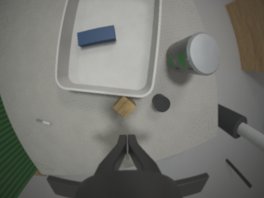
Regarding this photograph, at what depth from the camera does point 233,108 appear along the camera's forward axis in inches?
47.99

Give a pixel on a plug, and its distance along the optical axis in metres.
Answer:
(43, 122), 0.283 metres

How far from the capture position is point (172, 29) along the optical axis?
0.832 feet

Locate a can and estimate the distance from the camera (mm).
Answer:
(194, 55), 165 mm

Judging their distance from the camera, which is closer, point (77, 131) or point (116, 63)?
point (116, 63)

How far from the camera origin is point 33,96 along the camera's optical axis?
0.895 ft

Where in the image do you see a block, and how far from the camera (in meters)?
[124, 105], 0.256 meters

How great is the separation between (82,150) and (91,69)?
0.236m

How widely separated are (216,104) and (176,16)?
0.875 feet

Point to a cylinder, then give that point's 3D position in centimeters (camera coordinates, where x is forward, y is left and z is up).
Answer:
(160, 102), at (25.9, -6.2, -0.8)

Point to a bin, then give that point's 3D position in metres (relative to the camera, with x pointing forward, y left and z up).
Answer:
[131, 34], at (0.250, -0.001, 0.145)

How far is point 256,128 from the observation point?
54.47 inches

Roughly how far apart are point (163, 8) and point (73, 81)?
0.286 metres

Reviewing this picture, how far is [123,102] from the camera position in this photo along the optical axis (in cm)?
25.5

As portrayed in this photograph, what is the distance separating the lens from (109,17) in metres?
0.237

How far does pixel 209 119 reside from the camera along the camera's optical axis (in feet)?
1.048

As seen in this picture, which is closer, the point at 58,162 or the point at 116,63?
the point at 116,63

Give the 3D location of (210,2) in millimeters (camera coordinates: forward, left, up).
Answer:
(889, -916, 1083)

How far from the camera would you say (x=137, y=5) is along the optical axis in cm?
23.2

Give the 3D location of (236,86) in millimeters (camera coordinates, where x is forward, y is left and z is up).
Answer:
(1149, -1312, 144)

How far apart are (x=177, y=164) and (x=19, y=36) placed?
1.782m

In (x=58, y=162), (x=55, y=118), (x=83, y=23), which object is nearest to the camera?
(x=83, y=23)
